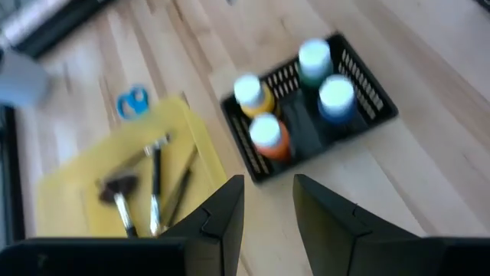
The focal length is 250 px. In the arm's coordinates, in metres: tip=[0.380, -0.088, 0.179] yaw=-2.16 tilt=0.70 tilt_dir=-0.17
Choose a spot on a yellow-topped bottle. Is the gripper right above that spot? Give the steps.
Yellow-topped bottle: at (254, 96)
Spot straight below the gripper: (312, 200)
Error right in the image ≈ -0.035 m
Error up in the image ≈ 0.088 m
Image right, in the arm's axes = (cos(yaw), sin(yaw)) = (cos(-2.16), sin(-2.16)) = (-0.556, -0.831)
Image up, in the arm's axes = (-sin(yaw), cos(yaw)) = (0.831, -0.556)
Move = error right · image right + error up · image up = -0.035 · (-0.556, -0.831) + 0.088 · (0.831, -0.556) = (0.093, -0.020) m
Target = tip + move = (0.380, -0.088) + (0.093, -0.020) = (0.473, -0.108) m
Length of the move = √(0.093² + (-0.020)²) = 0.095 m
Lined up (within 0.02 m)? 0.095 ≥ 0.02, so no
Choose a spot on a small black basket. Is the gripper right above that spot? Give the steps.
Small black basket: at (315, 135)
Spot straight below the gripper: (312, 200)
Error right in the image ≈ 0.009 m
Error up in the image ≈ 0.076 m
Image right, in the arm's axes = (cos(yaw), sin(yaw)) = (cos(-2.16), sin(-2.16)) = (-0.556, -0.831)
Image up, in the arm's axes = (-sin(yaw), cos(yaw)) = (0.831, -0.556)
Move = error right · image right + error up · image up = 0.009 · (-0.556, -0.831) + 0.076 · (0.831, -0.556) = (0.058, -0.050) m
Target = tip + move = (0.380, -0.088) + (0.058, -0.050) = (0.438, -0.138) m
Length of the move = √(0.058² + (-0.050)²) = 0.077 m
Lined up (within 0.02 m)? 0.077 ≥ 0.02, so no
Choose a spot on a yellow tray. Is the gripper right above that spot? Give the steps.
Yellow tray: at (72, 215)
Spot straight below the gripper: (312, 200)
Error right in the image ≈ -0.350 m
Error up in the image ≈ -0.018 m
Image right, in the arm's axes = (cos(yaw), sin(yaw)) = (cos(-2.16), sin(-2.16)) = (-0.556, -0.831)
Image up, in the arm's axes = (-sin(yaw), cos(yaw)) = (0.831, -0.556)
Move = error right · image right + error up · image up = -0.350 · (-0.556, -0.831) + (-0.018) · (0.831, -0.556) = (0.180, 0.301) m
Target = tip + move = (0.380, -0.088) + (0.180, 0.301) = (0.560, 0.213) m
Length of the move = √(0.180² + 0.301²) = 0.351 m
Lined up (within 0.02 m)? 0.351 ≥ 0.02, so no
